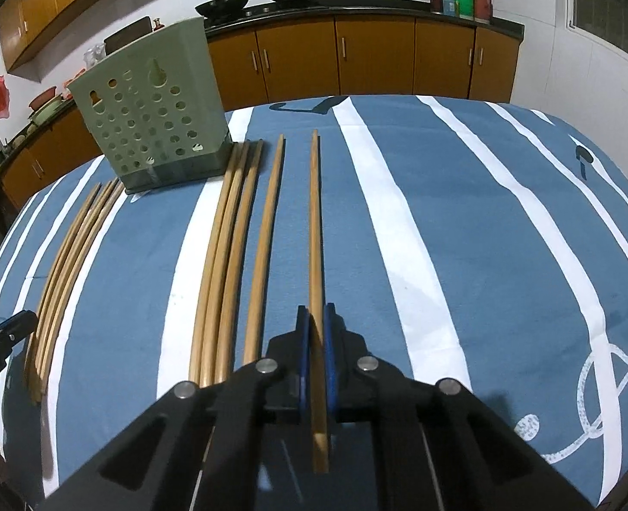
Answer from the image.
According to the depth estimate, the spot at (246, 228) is 0.178m from the camera.
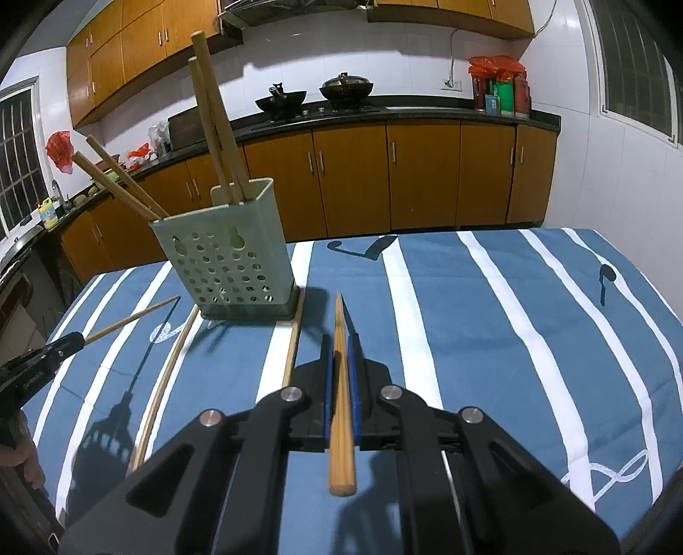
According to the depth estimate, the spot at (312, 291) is 0.323m from the camera.
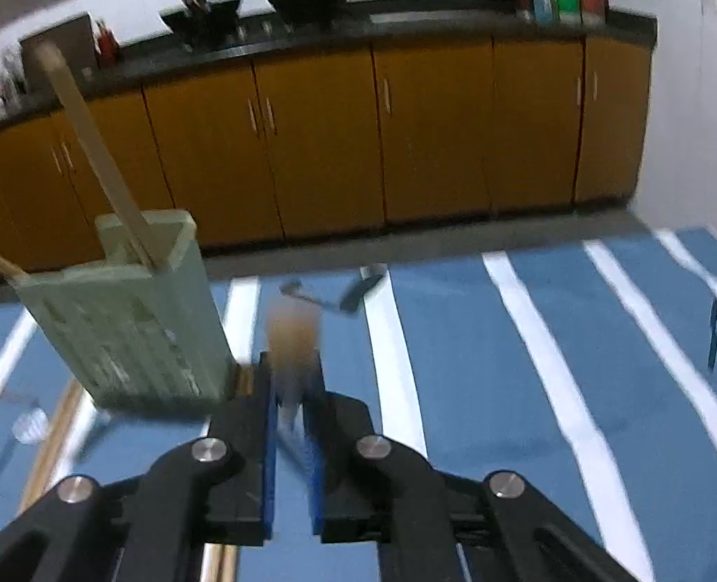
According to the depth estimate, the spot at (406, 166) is 1.472m from the camera.
